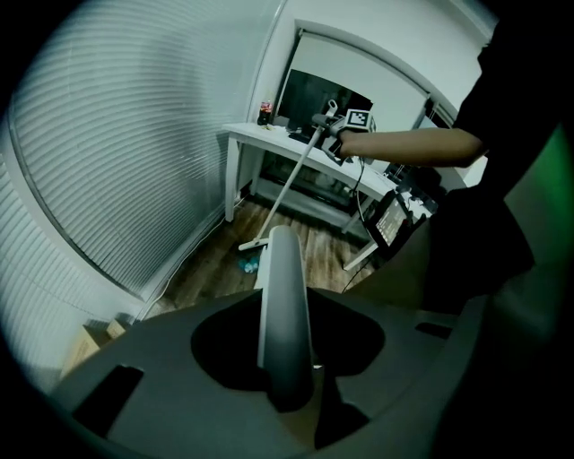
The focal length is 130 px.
Taking depth into account, what's the distance between the spot at pixel (286, 201) and the spot at pixel (318, 270)? Measure in m. Leave out the unit.
=> 0.814
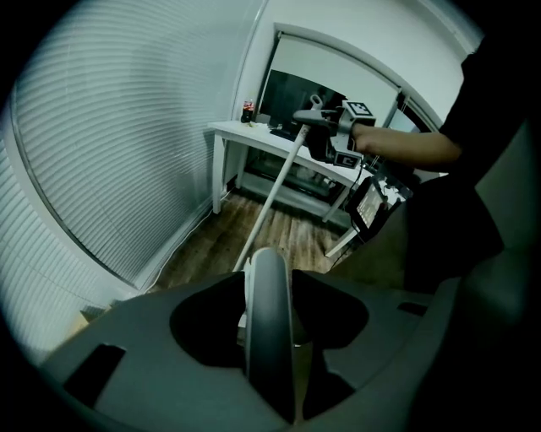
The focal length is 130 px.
Taking depth into account, what's the distance between the spot at pixel (276, 204) and the spot at pixel (324, 180)? Measure in m. Leave out the unit.
=> 1.330
